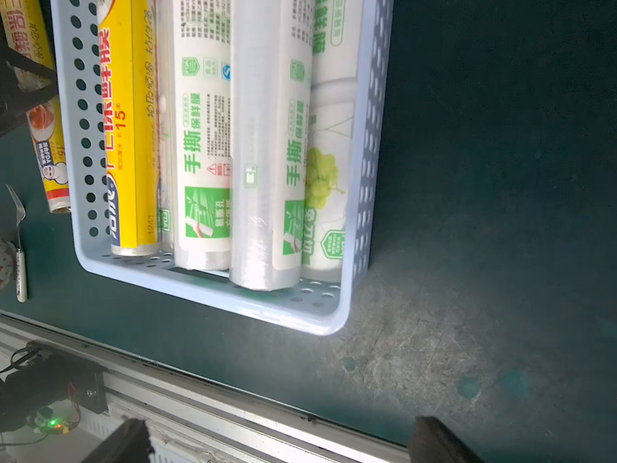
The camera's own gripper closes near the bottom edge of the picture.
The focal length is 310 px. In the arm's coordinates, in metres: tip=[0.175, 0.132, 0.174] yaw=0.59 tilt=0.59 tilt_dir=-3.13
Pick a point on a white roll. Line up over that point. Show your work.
White roll: at (271, 33)
Spot straight below the gripper: (384, 305)
Error right in the picture ≈ -0.051 m
Error up in the picture ≈ 0.152 m
Picture right, in the arm's axes = (cos(yaw), sin(yaw)) = (cos(0.59), sin(0.59)) = (0.831, 0.556)
Picture up, in the arm's axes = (-sin(yaw), cos(yaw)) = (-0.556, 0.831)
Move = error right × picture right + error up × picture up = -0.051 × (0.831, 0.556) + 0.152 × (-0.556, 0.831) = (-0.127, 0.098) m
New position = tip + move = (0.175, 0.132) + (-0.127, 0.098) = (0.048, 0.230) m
Length of the move = √((-0.127)² + 0.098²) = 0.160 m
Lined up already (within 0.02 m)? 0.160 ≥ 0.02, so no
